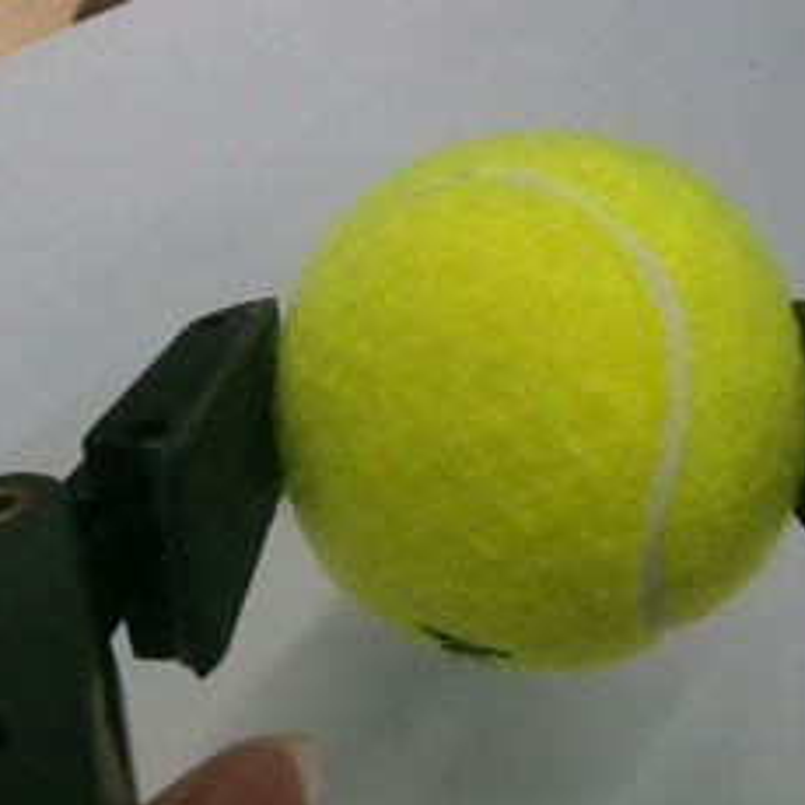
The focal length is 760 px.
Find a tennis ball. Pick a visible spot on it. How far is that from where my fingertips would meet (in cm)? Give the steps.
Where the fingertips would meet: pixel (516, 387), depth: about 10.8 cm
Tennis ball: pixel (540, 369), depth: about 8.0 cm
Ahead = object depth - fingertip depth = 8.0 - 10.8 = -2.8 cm
Right of the fingertips: about 0.1 cm
Down from the fingertips: about -0.1 cm
Straight-line distance = sqrt(ahead^2 + right^2 + down^2) = sqrt((-2.8)^2 + 0.1^2 + (-0.1)^2) = 2.8 cm
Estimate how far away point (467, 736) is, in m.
0.151
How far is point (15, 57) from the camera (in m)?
0.224
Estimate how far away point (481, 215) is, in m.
0.084
